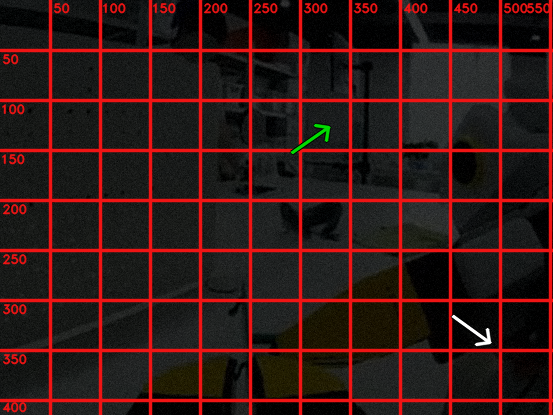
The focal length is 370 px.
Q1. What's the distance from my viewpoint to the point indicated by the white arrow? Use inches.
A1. Approximately 5 inches.

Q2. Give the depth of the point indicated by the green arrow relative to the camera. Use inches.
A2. Approximately 198 inches.

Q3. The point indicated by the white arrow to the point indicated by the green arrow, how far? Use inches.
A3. Approximately 200 inches.

